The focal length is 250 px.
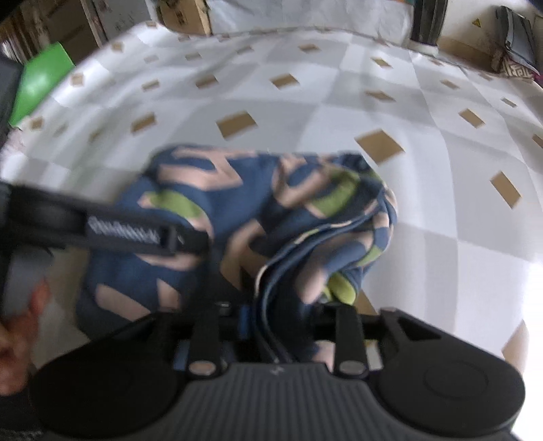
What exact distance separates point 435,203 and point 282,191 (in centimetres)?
15.3

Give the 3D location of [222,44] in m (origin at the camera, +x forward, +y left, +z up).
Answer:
(0.625, 0.174, 0.603)

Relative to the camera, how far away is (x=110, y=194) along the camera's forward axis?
26.3cm

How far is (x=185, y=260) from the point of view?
16.6 centimetres

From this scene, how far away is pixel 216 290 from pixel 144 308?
5.3 centimetres

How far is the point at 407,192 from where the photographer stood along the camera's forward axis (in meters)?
0.214

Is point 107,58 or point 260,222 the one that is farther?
point 107,58

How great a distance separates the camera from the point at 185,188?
18.1 cm

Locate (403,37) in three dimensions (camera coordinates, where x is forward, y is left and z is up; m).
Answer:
(0.992, -0.734, 1.140)

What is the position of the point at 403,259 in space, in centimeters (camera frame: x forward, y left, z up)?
(18.3, -10.1, -2.0)

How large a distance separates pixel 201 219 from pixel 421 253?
17.5 centimetres

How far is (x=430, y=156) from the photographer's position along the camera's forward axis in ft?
0.773

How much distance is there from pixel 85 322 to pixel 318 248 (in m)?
0.162

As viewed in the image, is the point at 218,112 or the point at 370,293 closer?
the point at 370,293

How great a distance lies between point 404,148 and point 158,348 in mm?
282

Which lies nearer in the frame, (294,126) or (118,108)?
(294,126)

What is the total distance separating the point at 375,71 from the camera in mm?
421

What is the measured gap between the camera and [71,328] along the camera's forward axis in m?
0.173

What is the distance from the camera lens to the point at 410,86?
1.283ft

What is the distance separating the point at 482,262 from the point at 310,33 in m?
0.717

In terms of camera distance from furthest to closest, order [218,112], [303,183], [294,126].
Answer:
[218,112] → [294,126] → [303,183]

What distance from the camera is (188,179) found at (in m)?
0.183

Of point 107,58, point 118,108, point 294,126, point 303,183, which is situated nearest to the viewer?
point 303,183
